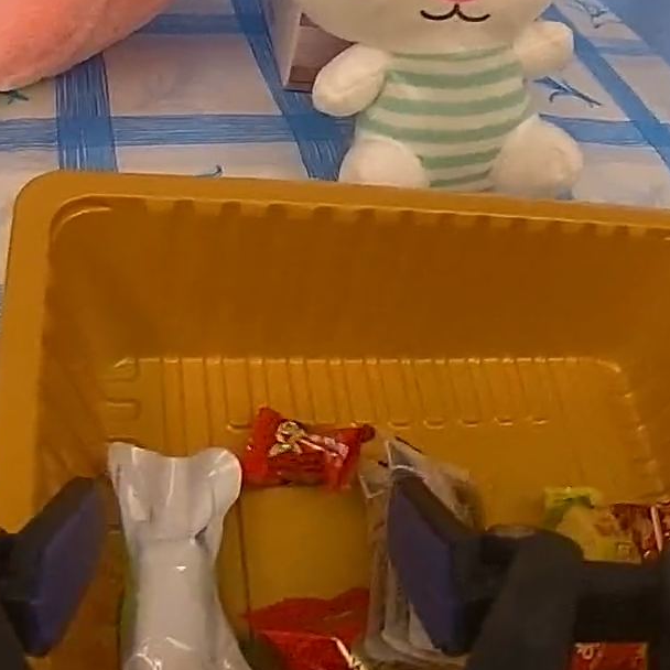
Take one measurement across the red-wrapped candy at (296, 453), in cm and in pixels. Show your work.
True span: about 3.7 cm
Edge pixels: (247, 444), (355, 464)
Span in pixels = sqrt((355 - 247)^2 + (464 - 444)^2) = 110 px
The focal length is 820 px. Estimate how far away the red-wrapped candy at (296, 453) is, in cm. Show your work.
Depth = focal length * true span / span in pixels = 820 * 3.7 / 110 = 27.6 cm
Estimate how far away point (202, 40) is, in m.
0.47
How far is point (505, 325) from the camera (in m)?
0.32
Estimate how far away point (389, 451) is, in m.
0.26
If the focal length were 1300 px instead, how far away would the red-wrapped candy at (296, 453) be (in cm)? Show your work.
Depth = focal length * true span / span in pixels = 1300 * 3.7 / 110 = 43.7 cm
